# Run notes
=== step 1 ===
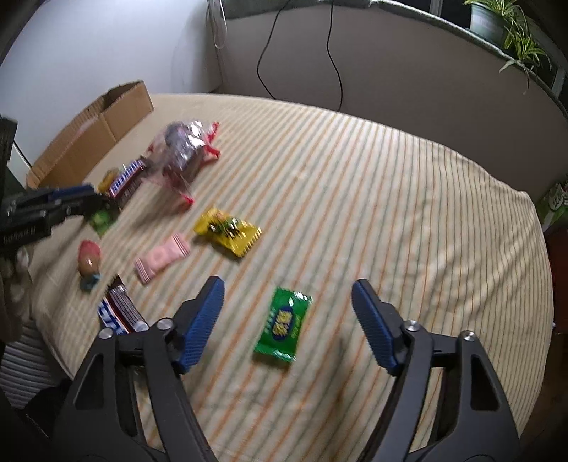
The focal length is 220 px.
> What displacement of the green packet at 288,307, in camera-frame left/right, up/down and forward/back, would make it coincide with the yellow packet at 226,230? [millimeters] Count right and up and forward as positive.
[-46, 46, 31]
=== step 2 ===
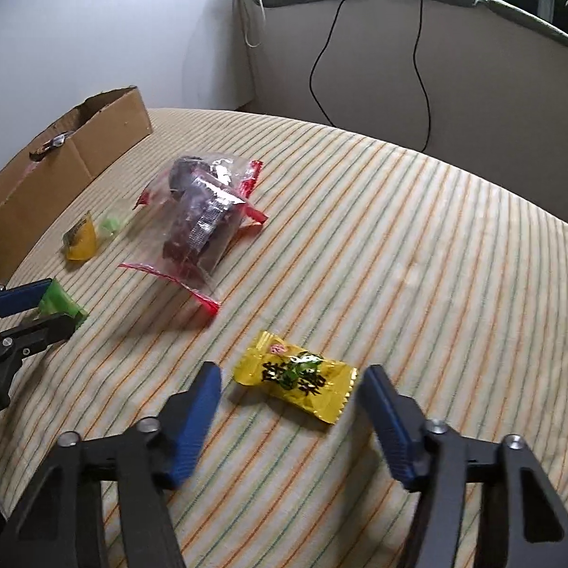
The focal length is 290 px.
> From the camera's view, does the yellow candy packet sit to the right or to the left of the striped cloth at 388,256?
left
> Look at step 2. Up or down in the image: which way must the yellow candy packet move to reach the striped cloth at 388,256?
up
